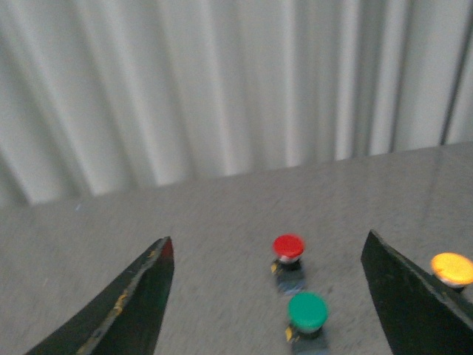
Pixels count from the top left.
Question: How much further along its pointing direction must the tool tip go to reach the level of the green button? Tell me briefly.
Answer: 102 mm or so.

Question: how far should the hand go to the side and up or down to be in front of the yellow cap
Tell me briefly.
Answer: Move 210 mm right and 154 mm down to align with the yellow cap.

Question: In this wrist-cam shot, is the green button on the left or the right side of the fingers? Tell me briefly.
Answer: My answer: right.

